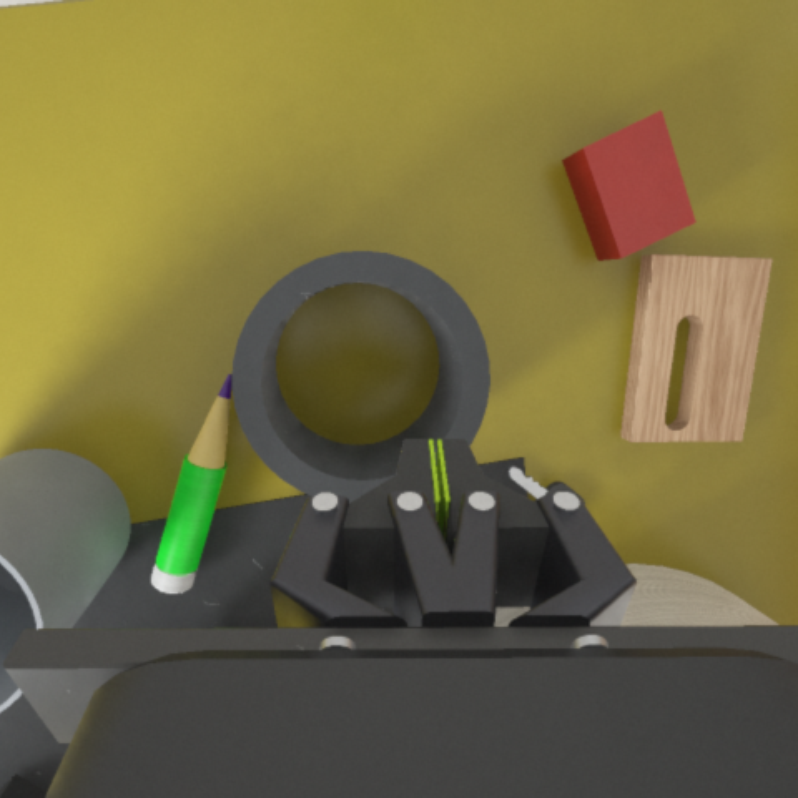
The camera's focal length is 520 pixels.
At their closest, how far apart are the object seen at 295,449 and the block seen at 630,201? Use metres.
0.073 m
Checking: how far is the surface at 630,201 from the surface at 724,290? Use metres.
0.067 m
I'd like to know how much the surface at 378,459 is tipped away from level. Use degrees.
90°
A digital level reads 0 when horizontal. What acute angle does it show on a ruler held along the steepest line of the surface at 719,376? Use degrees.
0°
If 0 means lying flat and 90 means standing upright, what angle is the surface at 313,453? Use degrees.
90°
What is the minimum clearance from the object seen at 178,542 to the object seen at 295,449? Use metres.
0.007 m
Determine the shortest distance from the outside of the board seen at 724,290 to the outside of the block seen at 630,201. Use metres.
0.007 m
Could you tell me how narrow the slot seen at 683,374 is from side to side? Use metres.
0.013 m
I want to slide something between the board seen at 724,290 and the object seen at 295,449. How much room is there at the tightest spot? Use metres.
0.084 m
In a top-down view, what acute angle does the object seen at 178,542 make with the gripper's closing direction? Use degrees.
71°
